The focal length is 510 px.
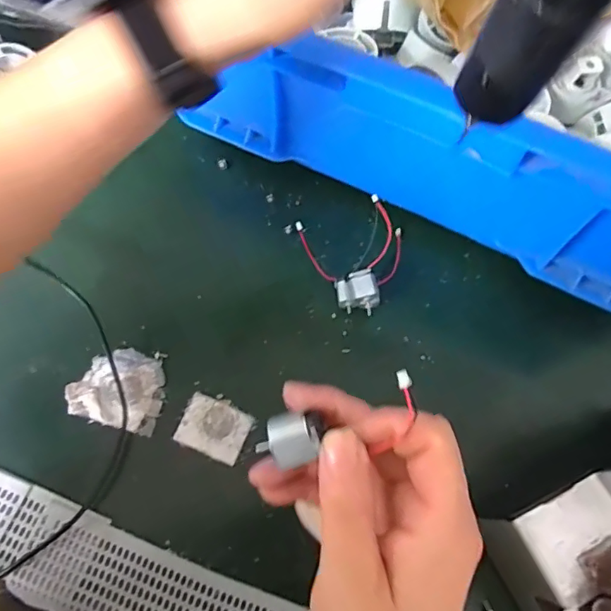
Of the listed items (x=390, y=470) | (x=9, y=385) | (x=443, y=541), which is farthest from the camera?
(x=9, y=385)

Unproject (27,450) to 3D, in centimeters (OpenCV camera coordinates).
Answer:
(-22.6, 11.8, 41.1)

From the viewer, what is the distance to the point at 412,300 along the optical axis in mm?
394

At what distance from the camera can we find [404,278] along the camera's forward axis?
399 mm

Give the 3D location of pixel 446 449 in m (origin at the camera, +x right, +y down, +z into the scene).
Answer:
(0.049, 0.050, 0.177)

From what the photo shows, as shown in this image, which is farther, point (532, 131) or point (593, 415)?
point (593, 415)

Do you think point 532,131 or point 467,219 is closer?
point 532,131

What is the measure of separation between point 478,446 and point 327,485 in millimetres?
223

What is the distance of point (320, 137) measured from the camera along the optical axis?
0.387m

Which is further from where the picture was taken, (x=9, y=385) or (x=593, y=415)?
(x=9, y=385)

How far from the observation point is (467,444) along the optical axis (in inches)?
14.43

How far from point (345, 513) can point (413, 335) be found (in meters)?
0.226

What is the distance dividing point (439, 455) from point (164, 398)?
0.237m

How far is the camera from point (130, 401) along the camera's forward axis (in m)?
0.355

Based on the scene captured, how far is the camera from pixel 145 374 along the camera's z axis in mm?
361

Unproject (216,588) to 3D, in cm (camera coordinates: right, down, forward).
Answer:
(-5.6, 17.8, 31.9)

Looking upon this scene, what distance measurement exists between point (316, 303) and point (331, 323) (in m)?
0.020

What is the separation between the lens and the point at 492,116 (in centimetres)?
21.5

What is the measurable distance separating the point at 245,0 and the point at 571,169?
0.656 ft

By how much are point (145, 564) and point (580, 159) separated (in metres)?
0.354

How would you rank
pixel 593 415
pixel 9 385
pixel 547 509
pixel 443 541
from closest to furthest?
pixel 443 541 → pixel 547 509 → pixel 593 415 → pixel 9 385

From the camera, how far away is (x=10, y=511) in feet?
1.075

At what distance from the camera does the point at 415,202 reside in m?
0.395
